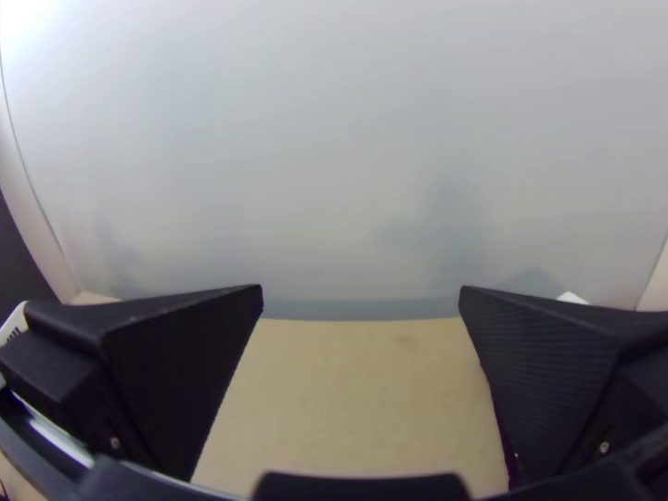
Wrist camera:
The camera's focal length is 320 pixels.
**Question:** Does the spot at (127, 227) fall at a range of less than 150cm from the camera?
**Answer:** Yes.

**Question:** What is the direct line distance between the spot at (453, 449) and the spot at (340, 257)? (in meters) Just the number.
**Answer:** 0.388

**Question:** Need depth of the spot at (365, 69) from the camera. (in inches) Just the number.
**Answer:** 15.2

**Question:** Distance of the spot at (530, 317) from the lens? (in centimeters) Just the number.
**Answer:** 6.4

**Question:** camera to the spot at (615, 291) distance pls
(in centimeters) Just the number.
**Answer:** 51.6

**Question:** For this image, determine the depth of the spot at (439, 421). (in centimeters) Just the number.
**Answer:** 34.0

